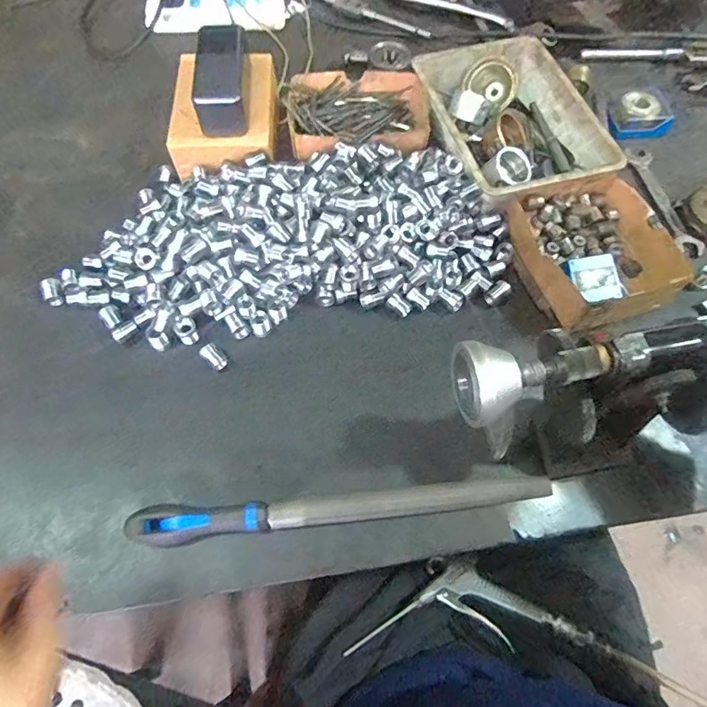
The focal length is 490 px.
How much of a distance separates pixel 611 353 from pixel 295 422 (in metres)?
0.277

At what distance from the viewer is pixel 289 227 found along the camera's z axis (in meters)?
0.503

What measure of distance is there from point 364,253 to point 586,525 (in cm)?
33.0

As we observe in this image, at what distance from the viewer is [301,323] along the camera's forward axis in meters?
0.513

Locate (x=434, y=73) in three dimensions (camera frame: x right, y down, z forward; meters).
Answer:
(0.107, -0.371, 0.645)

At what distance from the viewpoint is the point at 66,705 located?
1.322 ft

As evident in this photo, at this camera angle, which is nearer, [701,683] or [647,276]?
[647,276]

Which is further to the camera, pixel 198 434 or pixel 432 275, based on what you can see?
pixel 432 275

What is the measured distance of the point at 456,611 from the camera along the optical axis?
0.496m

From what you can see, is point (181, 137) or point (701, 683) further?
point (701, 683)

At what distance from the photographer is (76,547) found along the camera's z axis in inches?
16.02

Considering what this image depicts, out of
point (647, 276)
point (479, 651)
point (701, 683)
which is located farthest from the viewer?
point (701, 683)

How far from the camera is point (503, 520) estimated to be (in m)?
0.428

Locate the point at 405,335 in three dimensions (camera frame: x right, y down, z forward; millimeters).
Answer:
(55, -19, 509)

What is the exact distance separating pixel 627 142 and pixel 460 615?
0.621 m

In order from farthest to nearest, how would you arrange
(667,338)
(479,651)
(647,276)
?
(647,276)
(479,651)
(667,338)

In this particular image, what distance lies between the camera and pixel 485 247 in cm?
54.9

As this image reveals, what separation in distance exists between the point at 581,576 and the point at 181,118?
2.193 ft

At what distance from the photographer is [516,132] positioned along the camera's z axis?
60.7 cm

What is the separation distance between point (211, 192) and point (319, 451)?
312 millimetres

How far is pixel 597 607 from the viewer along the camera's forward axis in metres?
0.476

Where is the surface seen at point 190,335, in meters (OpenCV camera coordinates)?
(-0.165, -0.018, 0.493)

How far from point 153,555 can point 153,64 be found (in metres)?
0.681
